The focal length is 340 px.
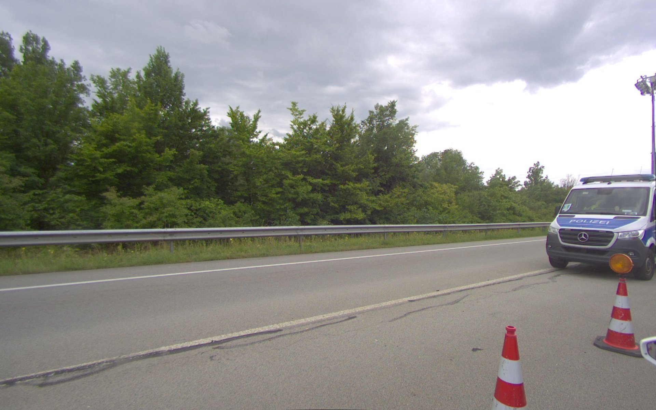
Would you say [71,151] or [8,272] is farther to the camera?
[71,151]

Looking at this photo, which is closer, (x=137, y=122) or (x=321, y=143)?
(x=137, y=122)

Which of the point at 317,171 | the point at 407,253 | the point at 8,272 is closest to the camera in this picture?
the point at 8,272

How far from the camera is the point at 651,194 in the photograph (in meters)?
8.69

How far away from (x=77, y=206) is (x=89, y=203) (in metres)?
0.68

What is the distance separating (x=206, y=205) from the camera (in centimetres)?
1471

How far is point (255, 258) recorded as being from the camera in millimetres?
8923

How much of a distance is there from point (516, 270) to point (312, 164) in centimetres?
1297

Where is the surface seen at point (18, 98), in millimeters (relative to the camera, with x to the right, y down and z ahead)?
(-10916, -3676, 11786)

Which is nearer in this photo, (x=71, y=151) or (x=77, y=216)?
(x=77, y=216)

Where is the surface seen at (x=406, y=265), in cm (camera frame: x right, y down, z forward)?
(191, 141, 844)

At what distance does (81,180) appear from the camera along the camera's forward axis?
44.4 feet

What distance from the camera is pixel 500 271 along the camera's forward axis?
803 centimetres

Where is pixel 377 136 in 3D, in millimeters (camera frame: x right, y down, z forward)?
(3297, -4820, 23913)

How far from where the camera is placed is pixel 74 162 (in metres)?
13.9

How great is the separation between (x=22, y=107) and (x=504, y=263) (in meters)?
16.6

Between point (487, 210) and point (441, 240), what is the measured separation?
14036 mm

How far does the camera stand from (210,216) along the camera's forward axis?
1368cm

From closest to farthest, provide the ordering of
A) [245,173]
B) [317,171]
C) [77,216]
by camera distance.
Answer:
[77,216]
[245,173]
[317,171]

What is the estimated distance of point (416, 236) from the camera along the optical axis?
53.4 ft

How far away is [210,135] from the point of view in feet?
54.4

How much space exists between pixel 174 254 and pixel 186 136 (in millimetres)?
9871

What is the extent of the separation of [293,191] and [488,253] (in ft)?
30.6
